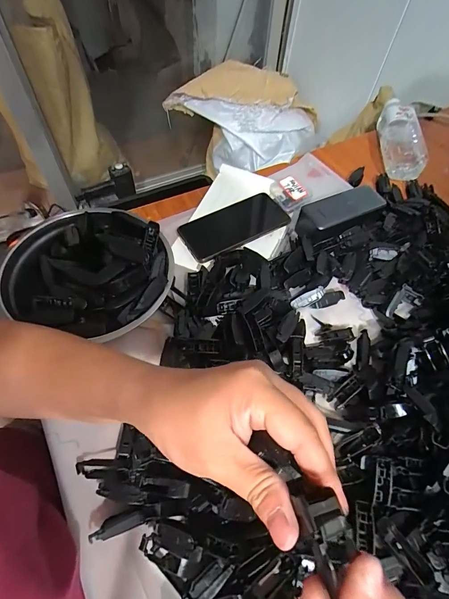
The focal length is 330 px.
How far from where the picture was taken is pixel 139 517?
301 mm

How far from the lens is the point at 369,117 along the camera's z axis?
2.563 ft

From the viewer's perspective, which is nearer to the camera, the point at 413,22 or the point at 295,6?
the point at 413,22

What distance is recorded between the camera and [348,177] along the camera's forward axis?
59.5 cm

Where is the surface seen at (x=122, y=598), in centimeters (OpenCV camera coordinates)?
(-8.7, 25.4, 27.8)

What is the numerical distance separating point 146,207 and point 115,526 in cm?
42.6

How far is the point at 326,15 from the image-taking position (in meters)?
1.064

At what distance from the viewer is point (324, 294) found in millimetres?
439

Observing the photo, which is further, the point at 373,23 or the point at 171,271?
the point at 373,23

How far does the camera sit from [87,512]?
0.314 meters

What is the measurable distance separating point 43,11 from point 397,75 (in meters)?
1.104

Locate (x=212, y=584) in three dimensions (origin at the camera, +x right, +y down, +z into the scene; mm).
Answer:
(-10, 238, 274)

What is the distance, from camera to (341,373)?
15.28 inches

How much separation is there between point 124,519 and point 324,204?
1.525 ft

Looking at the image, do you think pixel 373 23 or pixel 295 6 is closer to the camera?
pixel 295 6

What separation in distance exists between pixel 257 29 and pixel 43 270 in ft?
4.001

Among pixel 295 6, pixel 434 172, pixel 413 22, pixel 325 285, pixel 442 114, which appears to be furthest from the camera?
pixel 295 6

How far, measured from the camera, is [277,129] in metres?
1.051

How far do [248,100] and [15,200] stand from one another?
1086 mm

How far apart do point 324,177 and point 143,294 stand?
0.399 meters

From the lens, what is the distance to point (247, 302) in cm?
40.0

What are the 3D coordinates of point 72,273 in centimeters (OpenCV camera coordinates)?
(-18.3, -3.1, 39.2)

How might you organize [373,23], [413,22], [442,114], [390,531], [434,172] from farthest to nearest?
[373,23]
[413,22]
[442,114]
[434,172]
[390,531]
